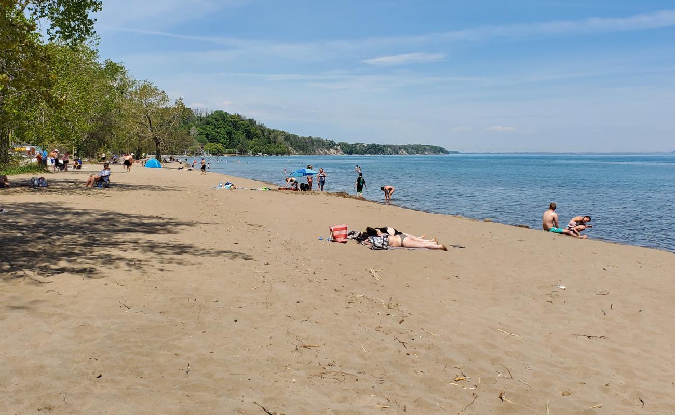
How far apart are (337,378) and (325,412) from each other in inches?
28.3

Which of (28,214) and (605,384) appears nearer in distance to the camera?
(605,384)

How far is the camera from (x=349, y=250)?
11.9 metres

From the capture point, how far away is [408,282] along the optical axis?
30.2 feet

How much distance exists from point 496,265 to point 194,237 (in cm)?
789

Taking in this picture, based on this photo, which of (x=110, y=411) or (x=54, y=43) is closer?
(x=110, y=411)

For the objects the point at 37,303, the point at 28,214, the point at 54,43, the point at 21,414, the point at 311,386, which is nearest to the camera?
the point at 21,414

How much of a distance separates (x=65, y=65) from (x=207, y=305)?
83.4 feet

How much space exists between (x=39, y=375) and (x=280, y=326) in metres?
2.84

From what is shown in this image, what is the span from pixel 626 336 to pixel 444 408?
4334 mm

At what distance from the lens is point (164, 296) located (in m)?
6.81

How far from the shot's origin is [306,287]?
8039 mm

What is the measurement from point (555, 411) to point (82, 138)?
50632 mm

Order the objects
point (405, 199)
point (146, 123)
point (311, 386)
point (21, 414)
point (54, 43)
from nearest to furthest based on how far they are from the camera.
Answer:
point (21, 414), point (311, 386), point (54, 43), point (405, 199), point (146, 123)

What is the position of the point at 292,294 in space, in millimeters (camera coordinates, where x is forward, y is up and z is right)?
(7500, -1515, -787)

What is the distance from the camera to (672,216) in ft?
85.1

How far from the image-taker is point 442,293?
8.58 meters

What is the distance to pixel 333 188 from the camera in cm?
4197

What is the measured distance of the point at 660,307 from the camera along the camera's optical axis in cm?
848

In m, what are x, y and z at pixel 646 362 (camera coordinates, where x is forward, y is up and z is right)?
(6.11, -2.19, 4.36)

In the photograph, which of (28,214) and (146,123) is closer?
(28,214)

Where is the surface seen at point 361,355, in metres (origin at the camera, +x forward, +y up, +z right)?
(5.56, -1.90, 0.30)

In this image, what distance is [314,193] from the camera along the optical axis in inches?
1130
